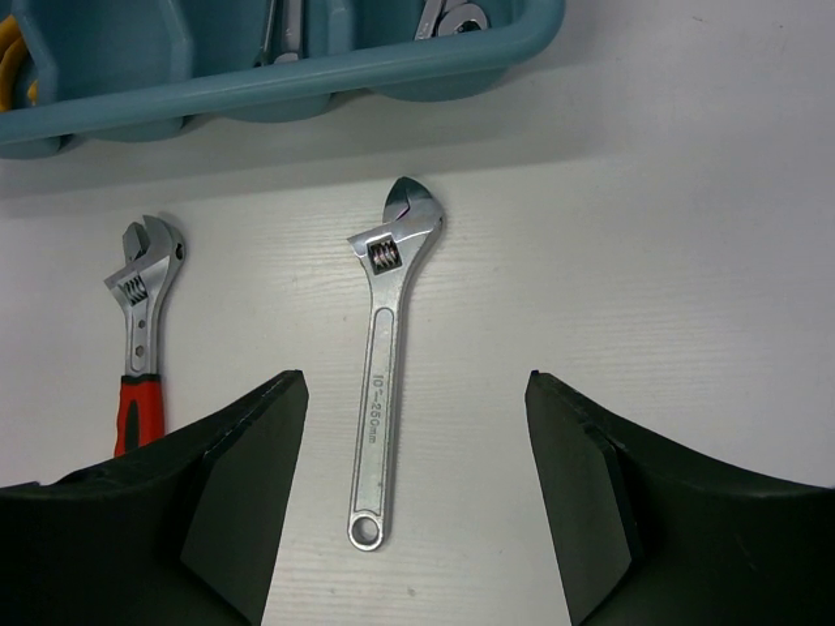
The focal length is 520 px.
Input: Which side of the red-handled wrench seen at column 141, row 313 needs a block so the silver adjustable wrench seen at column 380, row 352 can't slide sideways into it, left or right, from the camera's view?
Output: right
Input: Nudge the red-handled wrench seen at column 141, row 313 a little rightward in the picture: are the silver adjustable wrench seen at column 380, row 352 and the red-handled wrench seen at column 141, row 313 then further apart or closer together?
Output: closer together
